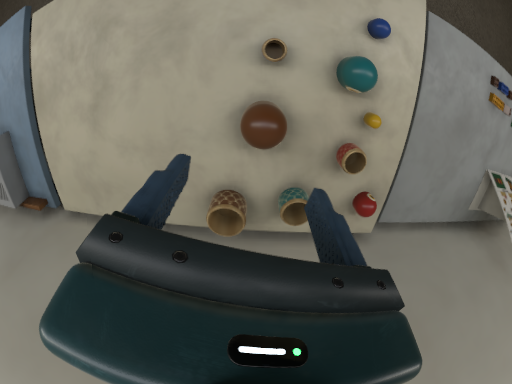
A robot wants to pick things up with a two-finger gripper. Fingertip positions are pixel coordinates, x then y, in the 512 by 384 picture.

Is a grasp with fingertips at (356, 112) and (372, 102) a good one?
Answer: No

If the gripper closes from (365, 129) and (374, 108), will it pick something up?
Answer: Yes

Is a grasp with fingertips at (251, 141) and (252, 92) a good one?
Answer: No

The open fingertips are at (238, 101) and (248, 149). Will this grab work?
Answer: No

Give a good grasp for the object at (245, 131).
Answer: [[238, 129], [288, 124]]

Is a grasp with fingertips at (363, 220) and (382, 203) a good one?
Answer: No

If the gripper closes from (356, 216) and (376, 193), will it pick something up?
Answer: Yes

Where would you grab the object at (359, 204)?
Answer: [[350, 211], [378, 196]]

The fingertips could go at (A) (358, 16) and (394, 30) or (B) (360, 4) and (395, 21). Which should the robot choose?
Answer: A

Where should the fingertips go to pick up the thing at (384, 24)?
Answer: [[370, 15], [382, 43]]

